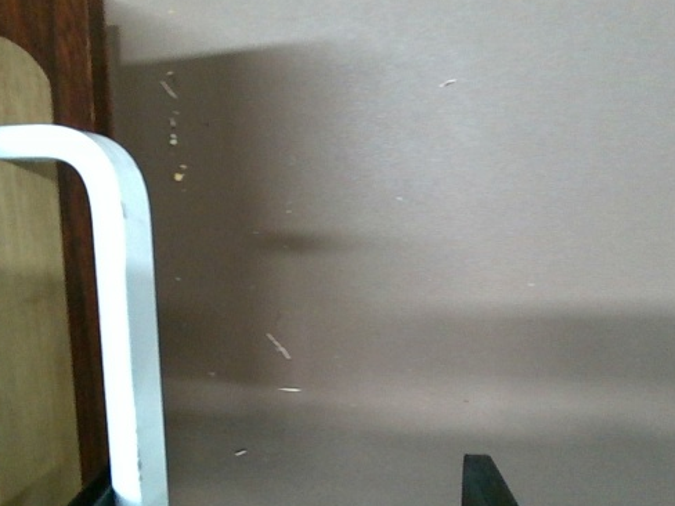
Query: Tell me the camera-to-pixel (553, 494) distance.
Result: Looking through the camera, pixel (553, 494) is about 24.5 centimeters away.
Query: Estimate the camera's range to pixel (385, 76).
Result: The depth of pixel (385, 76) is 24.7 centimeters.
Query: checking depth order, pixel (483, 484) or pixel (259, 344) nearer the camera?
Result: In this photo, of pixel (483, 484) and pixel (259, 344), the one closer to the camera is pixel (483, 484).
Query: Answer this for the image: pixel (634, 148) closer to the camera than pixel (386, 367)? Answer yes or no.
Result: yes
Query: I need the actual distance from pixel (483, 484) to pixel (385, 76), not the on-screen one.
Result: Between pixel (483, 484) and pixel (385, 76), the distance is 18.2 centimeters.
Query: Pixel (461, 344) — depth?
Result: Pixel (461, 344) lies at roughly 25.0 centimeters from the camera.
